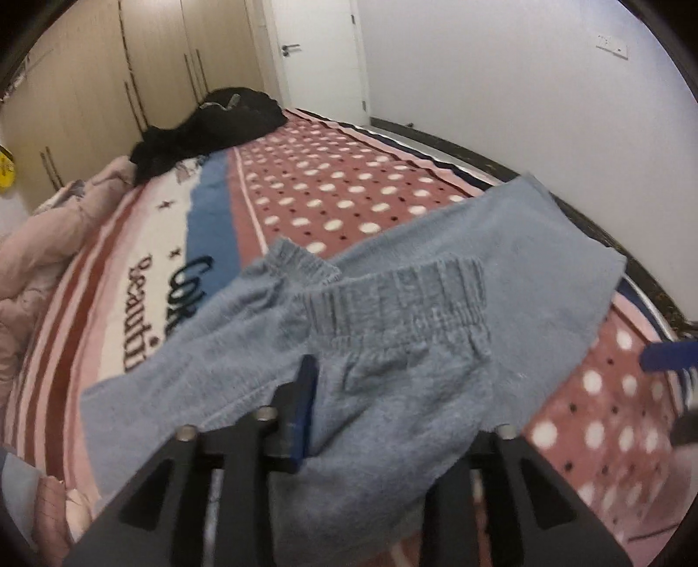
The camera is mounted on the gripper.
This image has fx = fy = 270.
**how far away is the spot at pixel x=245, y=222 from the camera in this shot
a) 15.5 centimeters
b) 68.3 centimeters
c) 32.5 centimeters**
c

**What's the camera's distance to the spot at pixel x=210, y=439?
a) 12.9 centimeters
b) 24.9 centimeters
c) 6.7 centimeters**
c

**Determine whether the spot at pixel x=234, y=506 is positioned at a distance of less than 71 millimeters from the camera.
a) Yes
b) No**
a

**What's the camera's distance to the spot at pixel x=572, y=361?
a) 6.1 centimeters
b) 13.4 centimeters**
b

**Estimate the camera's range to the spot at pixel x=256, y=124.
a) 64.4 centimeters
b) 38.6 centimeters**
a

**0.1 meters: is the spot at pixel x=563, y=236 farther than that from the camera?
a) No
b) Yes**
b

